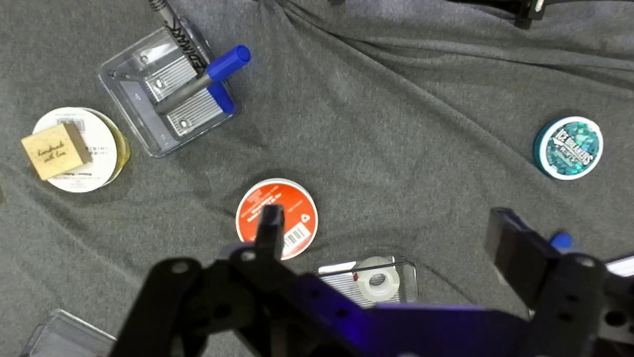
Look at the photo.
What's the distance to the spot at pixel <586, 92> from the camera position? No need to be exact.
~49 centimetres
Tell me if the spot at pixel <339, 52> is beyond 20 centimetres from the camera. Write 1 for yes and 0 for no.
1
Is the spot at pixel <72, 273> more distant from the camera than 80 centimetres? Write 1 for yes and 0 for no.
0
